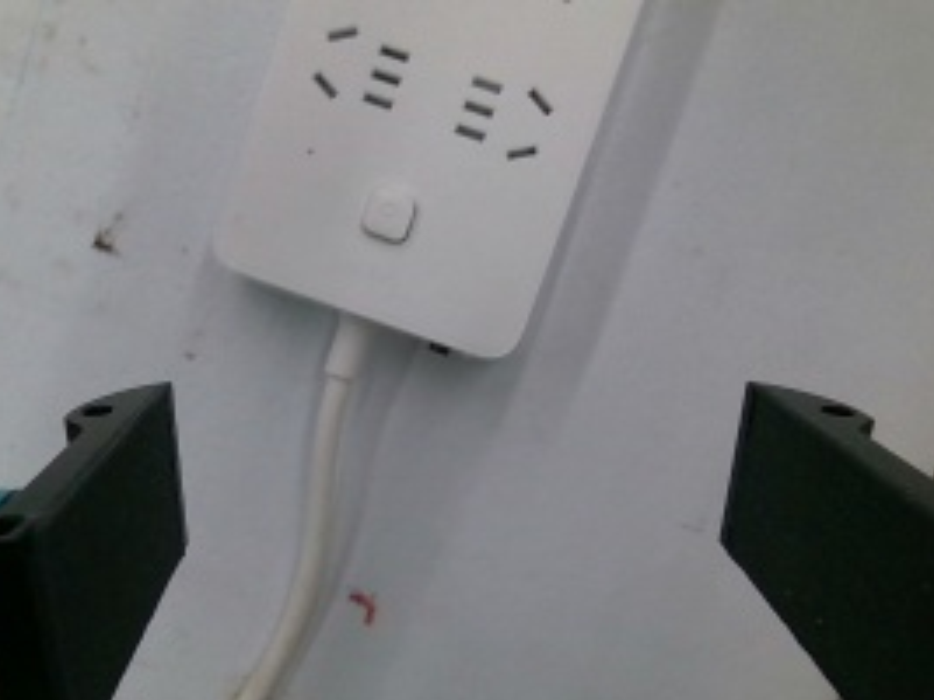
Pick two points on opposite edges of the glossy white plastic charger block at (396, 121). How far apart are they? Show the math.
Physical span ≈ 8.4 cm
Opposite edges: (269, 77), (576, 185)
Apparent span = √((576 - 269)² + (185 - 77)²) = 325 px
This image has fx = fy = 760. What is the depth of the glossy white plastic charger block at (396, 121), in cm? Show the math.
Distance from the camera = focal length · physical span / apparent span = 760 · 8.4 / 325 = 19.6 cm
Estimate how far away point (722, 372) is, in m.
0.23
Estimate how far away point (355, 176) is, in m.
0.20
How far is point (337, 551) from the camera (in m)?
0.23
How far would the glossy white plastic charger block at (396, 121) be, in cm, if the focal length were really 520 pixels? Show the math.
Distance from the camera = focal length · physical span / apparent span = 520 · 8.4 / 325 = 13.4 cm
